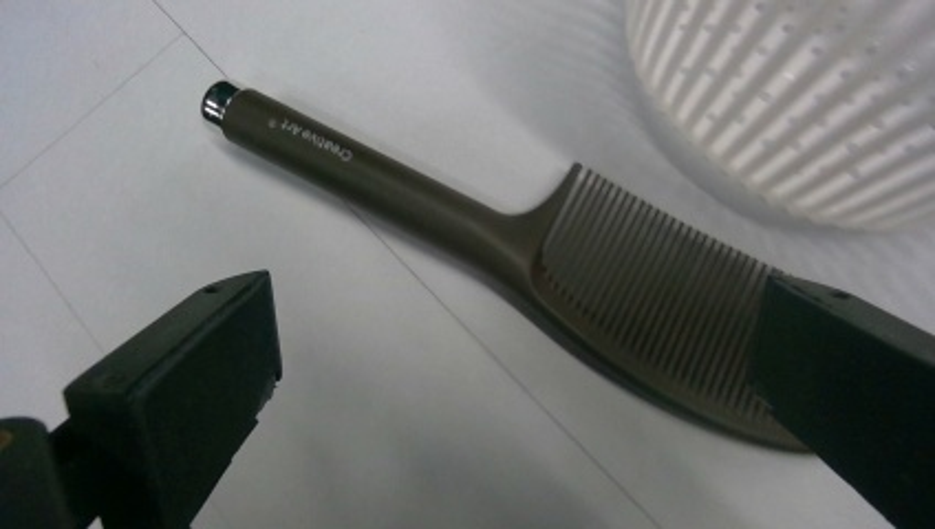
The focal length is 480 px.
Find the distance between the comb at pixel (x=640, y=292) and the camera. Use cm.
13.8 cm.
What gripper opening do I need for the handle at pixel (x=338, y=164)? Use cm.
1.6 cm.
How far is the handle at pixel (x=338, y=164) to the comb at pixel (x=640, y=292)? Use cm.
9.6 cm.
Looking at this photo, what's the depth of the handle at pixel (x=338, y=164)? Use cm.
14.3 cm.
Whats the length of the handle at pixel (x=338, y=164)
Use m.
0.108 m.
